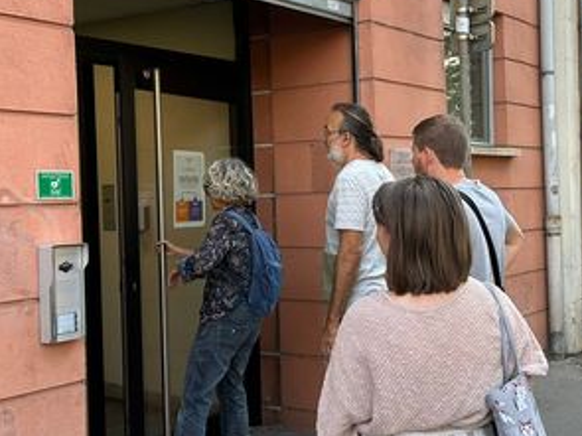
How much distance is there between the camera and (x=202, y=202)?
5.34 m

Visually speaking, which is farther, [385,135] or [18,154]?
[385,135]

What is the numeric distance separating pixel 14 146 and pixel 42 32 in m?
0.43

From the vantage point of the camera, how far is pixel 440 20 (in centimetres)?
607

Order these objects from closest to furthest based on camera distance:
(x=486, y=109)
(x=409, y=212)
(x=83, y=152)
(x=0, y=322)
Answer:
1. (x=409, y=212)
2. (x=0, y=322)
3. (x=83, y=152)
4. (x=486, y=109)

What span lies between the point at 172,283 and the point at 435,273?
2.50m

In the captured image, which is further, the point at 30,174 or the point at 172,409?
the point at 172,409

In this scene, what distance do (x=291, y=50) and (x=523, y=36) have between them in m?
2.59

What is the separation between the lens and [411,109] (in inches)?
225

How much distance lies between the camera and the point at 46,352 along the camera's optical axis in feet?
11.0

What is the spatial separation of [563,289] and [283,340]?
2.96 metres

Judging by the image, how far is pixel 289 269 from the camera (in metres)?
5.45

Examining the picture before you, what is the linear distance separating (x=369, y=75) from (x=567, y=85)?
9.53 feet

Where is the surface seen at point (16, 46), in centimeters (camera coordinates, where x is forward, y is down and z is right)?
(328, -59, -93)

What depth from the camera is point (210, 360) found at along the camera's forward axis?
14.2 ft

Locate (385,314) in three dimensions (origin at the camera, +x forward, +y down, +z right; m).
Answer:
(2.19, 0.23, 0.22)

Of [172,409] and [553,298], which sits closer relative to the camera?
[172,409]

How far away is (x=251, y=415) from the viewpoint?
567 cm

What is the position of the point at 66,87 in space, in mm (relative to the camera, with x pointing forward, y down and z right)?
(3445, -472, -808)

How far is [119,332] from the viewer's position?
16.0 ft

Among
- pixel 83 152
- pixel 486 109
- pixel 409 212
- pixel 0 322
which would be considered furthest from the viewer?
pixel 486 109

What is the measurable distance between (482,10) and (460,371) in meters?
3.50

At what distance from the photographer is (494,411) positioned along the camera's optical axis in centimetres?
219
